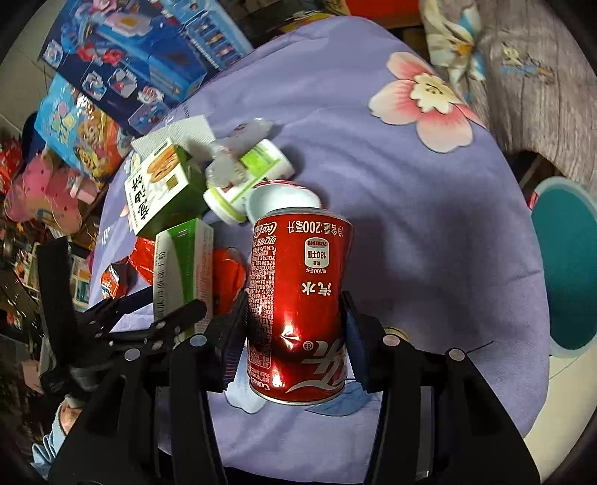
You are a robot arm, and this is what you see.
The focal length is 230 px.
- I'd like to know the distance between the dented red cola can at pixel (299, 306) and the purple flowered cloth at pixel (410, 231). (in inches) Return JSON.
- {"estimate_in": 4.7}
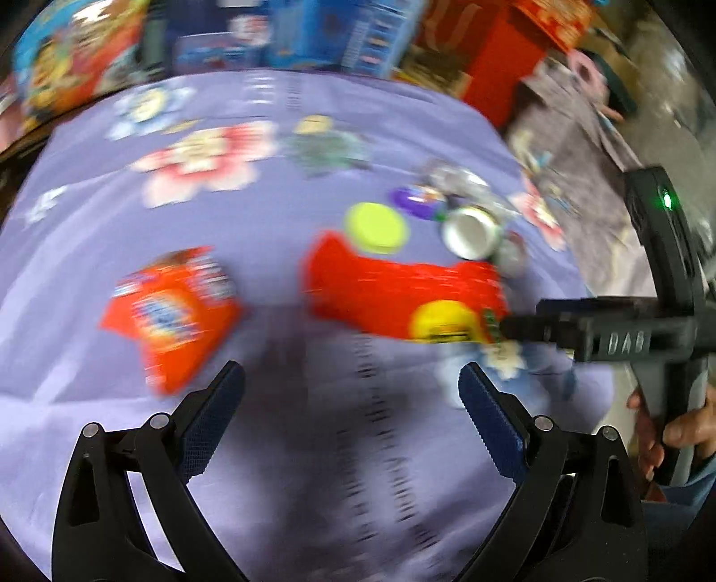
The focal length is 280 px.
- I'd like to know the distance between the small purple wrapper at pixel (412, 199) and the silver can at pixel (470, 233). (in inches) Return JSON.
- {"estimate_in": 2.8}
